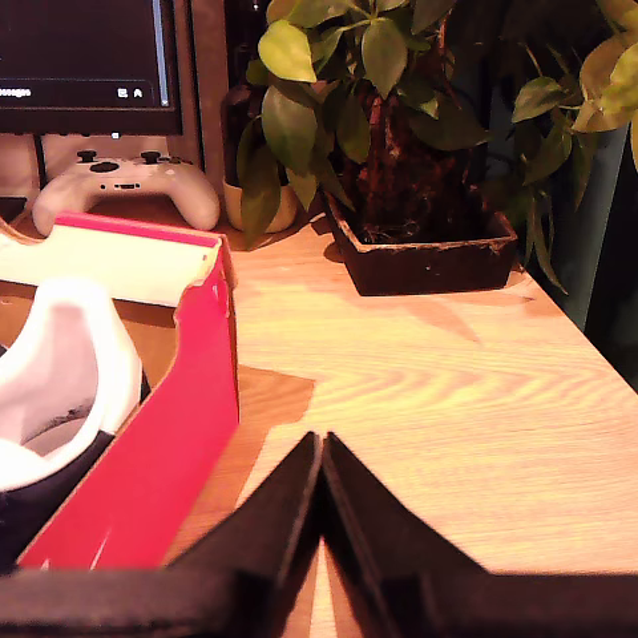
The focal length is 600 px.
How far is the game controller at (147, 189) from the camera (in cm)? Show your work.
Real span ≈ 14.5 cm
Edges: (41, 193), (212, 187)
Apparent span = √((212 - 41)² + (193 - 187)²) = 171 px
Depth = focal length × real span / apparent span = 600 × 14.5 / 171 = 50.9 cm
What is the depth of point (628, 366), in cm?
65.8
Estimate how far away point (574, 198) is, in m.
0.439
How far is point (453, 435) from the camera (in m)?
0.320
